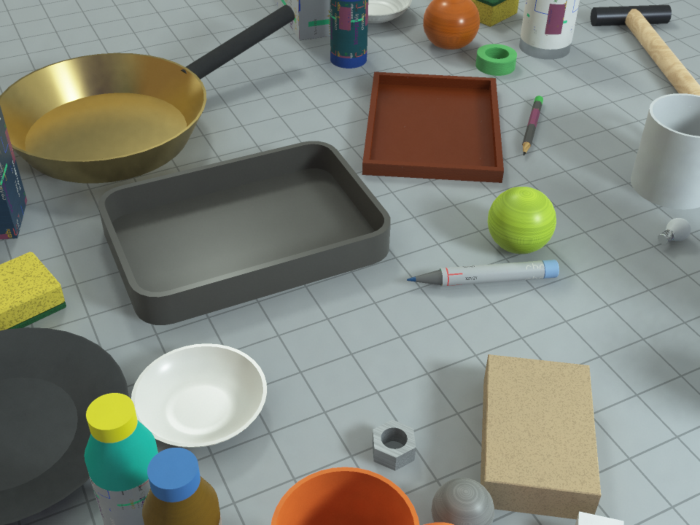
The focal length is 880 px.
The depth of the box at 539,437 is 66 cm.
The bowl at 199,395 and the bulb at 675,231 sit about 50 cm from each other.
Taking depth into account, the tray at 434,128 and the box at 539,437 are 49 cm apart.
From the spot at pixel 461,39 to the spot at pixel 321,143 it is 32 cm.
